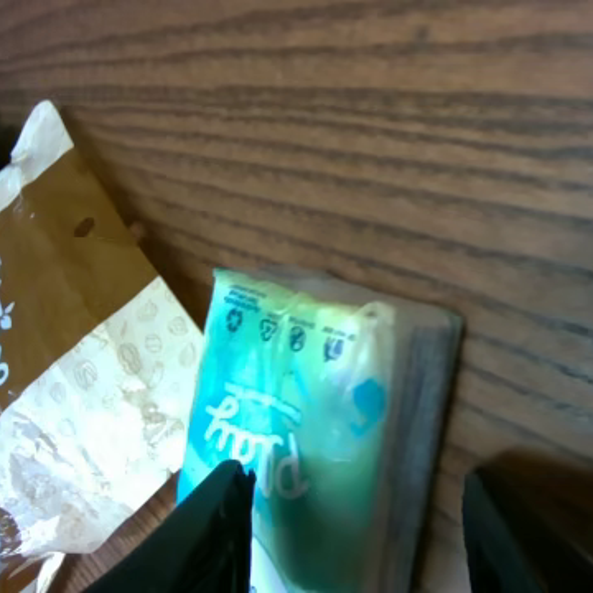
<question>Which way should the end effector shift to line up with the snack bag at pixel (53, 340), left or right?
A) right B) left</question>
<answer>B</answer>
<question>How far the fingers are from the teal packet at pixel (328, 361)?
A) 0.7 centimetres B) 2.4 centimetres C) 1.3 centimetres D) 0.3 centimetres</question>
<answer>B</answer>
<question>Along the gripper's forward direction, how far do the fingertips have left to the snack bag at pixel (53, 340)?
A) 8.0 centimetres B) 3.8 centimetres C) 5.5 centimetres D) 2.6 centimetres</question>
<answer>C</answer>
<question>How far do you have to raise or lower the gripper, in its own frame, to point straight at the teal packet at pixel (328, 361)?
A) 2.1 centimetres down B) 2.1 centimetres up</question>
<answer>B</answer>
